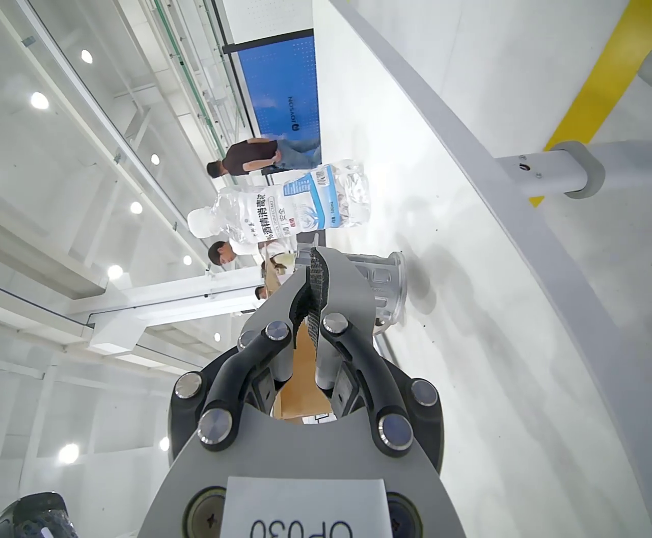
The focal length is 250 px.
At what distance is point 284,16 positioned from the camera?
6.813 ft

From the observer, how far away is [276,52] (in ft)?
7.561

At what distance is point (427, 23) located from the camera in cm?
101.5

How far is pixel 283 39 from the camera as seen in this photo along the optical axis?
2.227 m

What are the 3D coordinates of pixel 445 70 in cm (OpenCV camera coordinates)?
(57.1, -82.4, 98.8)

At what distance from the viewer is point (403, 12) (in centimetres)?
118.3

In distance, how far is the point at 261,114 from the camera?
2.785 m

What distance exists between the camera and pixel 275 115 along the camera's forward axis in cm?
281.2

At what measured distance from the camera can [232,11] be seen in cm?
200.5

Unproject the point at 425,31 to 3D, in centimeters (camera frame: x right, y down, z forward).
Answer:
(52.2, -107.6, 105.2)

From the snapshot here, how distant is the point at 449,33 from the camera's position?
2.961ft
